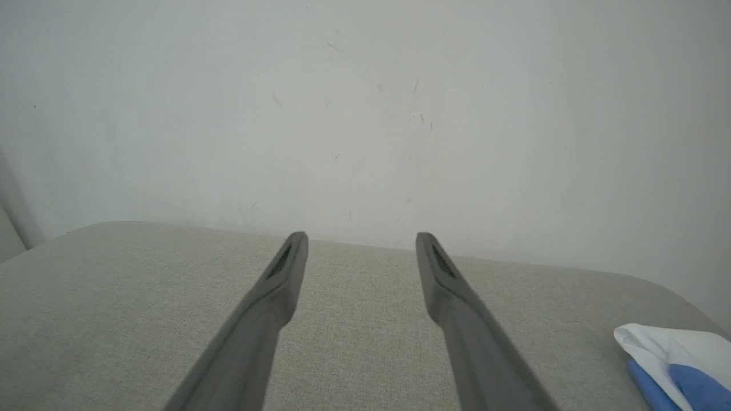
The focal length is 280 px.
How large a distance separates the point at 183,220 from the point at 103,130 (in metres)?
0.268

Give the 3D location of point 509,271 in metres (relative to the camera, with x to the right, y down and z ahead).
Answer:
(0.205, 0.095, 0.402)

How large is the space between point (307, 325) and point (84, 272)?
0.313 m

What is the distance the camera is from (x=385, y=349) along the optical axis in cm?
26.0

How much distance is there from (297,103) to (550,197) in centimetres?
50.5

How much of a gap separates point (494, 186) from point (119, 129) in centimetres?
81.8

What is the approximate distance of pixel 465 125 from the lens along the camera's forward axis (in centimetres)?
49.2

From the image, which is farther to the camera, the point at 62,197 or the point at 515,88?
the point at 62,197

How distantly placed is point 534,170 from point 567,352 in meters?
0.331

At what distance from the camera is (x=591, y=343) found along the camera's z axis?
284 millimetres

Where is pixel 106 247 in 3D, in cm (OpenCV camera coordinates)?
(-39.4, 6.3, 41.3)

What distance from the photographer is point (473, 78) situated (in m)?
0.459

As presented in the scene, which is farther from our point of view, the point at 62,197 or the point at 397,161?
the point at 62,197

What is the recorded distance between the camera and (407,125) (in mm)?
508

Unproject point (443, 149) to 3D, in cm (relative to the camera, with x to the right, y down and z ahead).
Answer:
(14.2, -10.3, 51.6)

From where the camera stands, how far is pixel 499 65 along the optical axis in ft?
1.463

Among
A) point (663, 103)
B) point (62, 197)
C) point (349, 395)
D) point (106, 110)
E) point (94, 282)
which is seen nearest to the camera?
point (349, 395)

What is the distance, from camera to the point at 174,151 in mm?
618

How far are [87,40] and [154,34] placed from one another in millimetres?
173

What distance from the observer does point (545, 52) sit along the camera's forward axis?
1.402 ft

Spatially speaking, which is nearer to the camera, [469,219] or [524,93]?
[524,93]

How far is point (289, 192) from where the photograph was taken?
2.003 ft

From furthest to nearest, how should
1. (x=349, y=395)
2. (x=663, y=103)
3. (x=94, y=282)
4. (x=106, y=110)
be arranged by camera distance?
(x=106, y=110), (x=663, y=103), (x=94, y=282), (x=349, y=395)
